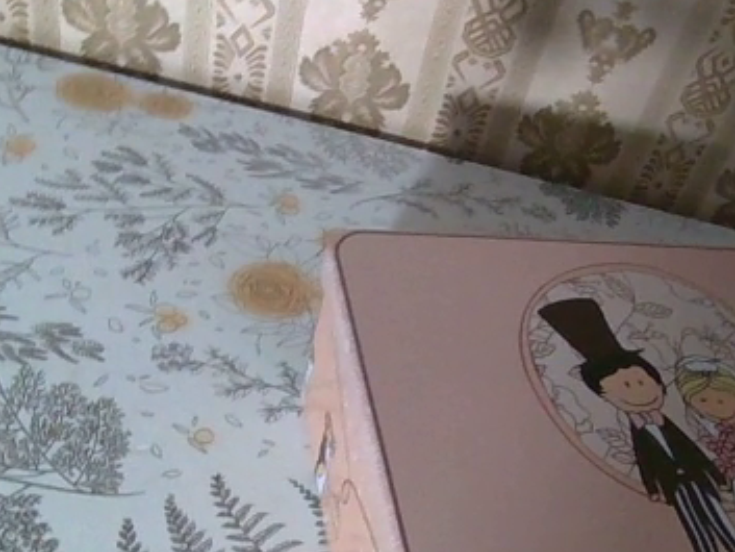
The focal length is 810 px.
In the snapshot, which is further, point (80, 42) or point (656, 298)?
point (80, 42)

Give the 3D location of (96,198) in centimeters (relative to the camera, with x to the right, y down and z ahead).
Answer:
(-13.6, -3.8, 42.8)

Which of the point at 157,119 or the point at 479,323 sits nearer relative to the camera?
the point at 479,323

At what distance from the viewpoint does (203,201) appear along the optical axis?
444 mm

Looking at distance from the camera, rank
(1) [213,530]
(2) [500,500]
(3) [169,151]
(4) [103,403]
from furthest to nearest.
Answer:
1. (3) [169,151]
2. (4) [103,403]
3. (1) [213,530]
4. (2) [500,500]

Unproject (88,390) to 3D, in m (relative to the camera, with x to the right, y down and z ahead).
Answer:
(-0.113, 0.047, 0.339)

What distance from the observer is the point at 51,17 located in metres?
0.515

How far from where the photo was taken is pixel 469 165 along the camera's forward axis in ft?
1.717

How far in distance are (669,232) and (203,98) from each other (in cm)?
30.6

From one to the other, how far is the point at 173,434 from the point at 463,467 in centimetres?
14.0

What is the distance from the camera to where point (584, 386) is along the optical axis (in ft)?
0.905

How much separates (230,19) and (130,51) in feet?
0.225

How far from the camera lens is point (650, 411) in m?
0.274

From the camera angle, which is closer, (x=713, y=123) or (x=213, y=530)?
(x=213, y=530)

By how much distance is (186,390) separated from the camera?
0.348 meters

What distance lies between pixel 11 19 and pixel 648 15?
379 millimetres

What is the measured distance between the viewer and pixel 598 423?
0.265m

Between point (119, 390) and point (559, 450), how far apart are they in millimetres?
186

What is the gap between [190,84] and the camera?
20.97 inches

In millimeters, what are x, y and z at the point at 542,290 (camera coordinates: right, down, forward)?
(68, 6, 310)

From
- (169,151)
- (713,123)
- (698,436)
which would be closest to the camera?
(698,436)

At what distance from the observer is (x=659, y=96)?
19.75 inches

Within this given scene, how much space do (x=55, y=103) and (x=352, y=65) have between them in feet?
0.566
